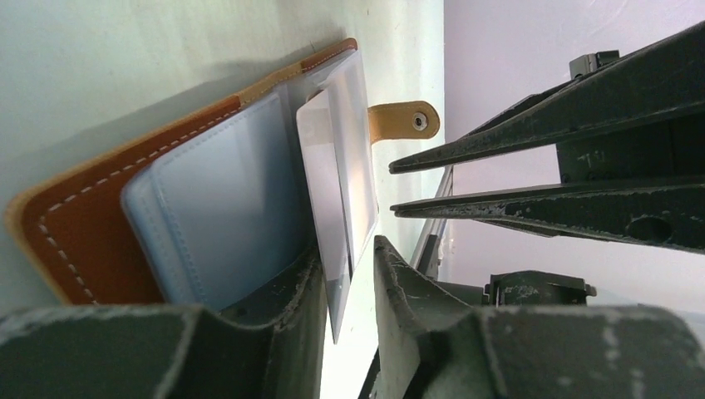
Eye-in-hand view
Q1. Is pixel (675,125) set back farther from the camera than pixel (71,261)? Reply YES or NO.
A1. YES

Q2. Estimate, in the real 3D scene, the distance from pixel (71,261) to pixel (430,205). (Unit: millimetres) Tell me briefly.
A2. Roughly 105 mm in a straight line.

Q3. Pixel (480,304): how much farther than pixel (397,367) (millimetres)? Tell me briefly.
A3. by 274 mm

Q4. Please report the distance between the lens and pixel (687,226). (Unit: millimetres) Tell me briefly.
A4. 93 mm from the camera.

